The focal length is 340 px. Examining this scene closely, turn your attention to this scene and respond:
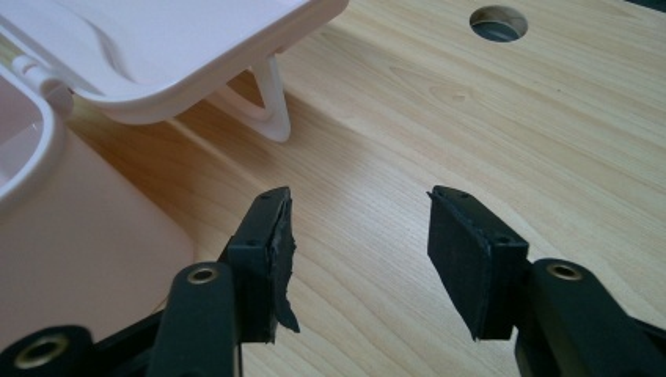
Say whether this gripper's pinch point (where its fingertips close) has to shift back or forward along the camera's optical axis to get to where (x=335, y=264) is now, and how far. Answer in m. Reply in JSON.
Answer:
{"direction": "forward", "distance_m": 0.099}

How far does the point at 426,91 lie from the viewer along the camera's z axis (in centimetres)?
27.1

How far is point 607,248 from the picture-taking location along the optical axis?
0.669 feet

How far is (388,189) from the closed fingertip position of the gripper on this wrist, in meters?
0.12

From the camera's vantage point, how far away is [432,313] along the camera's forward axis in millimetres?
194

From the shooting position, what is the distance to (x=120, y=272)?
0.16 meters

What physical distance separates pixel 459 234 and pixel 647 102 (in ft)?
0.89

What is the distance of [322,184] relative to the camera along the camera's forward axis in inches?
9.40

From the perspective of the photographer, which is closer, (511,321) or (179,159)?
(511,321)

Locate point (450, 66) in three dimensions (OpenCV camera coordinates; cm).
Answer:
(9.7, -10.1, 28.2)

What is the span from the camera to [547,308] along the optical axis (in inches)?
2.37

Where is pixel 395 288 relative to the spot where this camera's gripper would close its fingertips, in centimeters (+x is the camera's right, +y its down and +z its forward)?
(2.8, 5.3, 9.0)

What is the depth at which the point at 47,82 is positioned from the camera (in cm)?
11.8

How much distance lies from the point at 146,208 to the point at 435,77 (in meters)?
0.23

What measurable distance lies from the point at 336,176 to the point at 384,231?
2.03 inches

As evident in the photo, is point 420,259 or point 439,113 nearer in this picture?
point 420,259

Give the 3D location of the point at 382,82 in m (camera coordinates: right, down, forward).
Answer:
(0.041, -0.087, 0.279)

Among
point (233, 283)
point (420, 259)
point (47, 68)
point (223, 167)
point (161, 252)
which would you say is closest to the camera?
point (233, 283)

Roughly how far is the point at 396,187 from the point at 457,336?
0.10 meters

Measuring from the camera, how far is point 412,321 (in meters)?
0.19

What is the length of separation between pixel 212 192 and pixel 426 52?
0.21 meters

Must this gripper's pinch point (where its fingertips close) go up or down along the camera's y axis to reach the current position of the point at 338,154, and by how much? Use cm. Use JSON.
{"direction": "up", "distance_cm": 3.1}

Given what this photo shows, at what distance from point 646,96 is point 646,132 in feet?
0.12

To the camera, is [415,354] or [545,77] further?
[545,77]

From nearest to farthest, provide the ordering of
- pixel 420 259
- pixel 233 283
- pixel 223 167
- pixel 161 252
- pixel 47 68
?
pixel 233 283
pixel 47 68
pixel 161 252
pixel 420 259
pixel 223 167

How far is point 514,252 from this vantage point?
0.229ft

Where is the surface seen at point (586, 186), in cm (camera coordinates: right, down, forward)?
(16.8, -0.1, 22.4)
